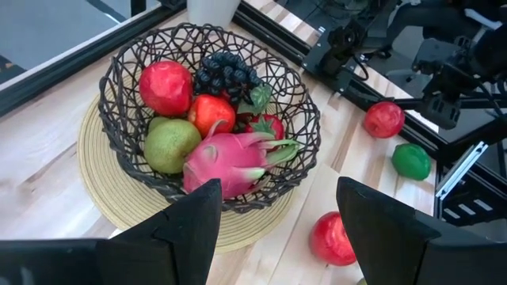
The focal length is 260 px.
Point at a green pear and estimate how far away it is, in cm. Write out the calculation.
Position in the image: (173, 138)
Endpoints: (153, 169), (185, 120)
Size in the image = √((185 - 153)² + (169 - 120)²) = 59 px
Physical size ≈ 7.9 cm
Distance = focal length · physical size / size in the image = 260 · 7.9 / 59 = 34.8 cm
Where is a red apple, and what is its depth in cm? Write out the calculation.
Position in the image: (166, 91)
Endpoints: (166, 61), (166, 115)
Size in the image = 115 - 61 = 54 px
Physical size ≈ 7.9 cm
Distance = focal length · physical size / size in the image = 260 · 7.9 / 54 = 38.0 cm
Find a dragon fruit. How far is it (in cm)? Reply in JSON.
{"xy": [231, 157], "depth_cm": 31.8}
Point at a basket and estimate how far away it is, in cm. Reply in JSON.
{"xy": [180, 43], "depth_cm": 42.8}
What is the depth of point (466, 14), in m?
0.419
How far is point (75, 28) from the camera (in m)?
1.548
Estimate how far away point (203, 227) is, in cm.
8.1
